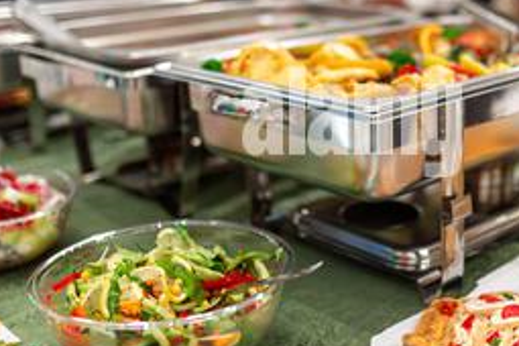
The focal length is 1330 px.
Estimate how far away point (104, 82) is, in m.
1.658
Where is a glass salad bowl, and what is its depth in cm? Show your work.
Position in the image: (163, 302)
Opposite edges: (43, 314), (279, 287)
Apparent size = √((279 − 43)² + (314 − 287)²) = 238 px
Physical size ≈ 22.8 cm
Distance from the camera = focal length × physical size ÷ apparent size = 1330 × 22.8 ÷ 238 = 127.4 cm
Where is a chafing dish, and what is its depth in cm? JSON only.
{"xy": [412, 127], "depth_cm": 134.4}
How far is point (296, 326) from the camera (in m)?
1.397
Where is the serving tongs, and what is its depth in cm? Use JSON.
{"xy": [509, 27], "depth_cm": 171.6}
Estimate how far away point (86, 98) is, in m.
1.716
